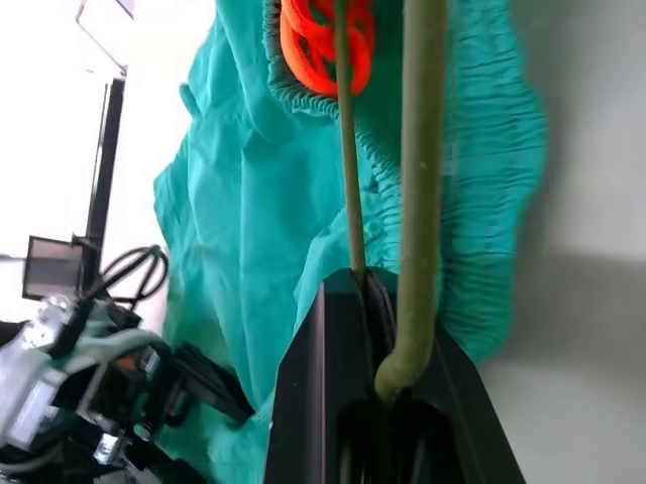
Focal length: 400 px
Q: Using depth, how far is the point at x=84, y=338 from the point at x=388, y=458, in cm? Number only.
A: 23.4
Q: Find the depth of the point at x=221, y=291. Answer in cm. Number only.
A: 22.5
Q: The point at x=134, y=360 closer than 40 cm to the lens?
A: Yes.
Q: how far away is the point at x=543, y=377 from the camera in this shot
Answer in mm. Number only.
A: 106
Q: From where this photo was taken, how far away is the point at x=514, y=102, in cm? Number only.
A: 10.1
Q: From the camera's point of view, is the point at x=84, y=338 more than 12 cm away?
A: Yes.
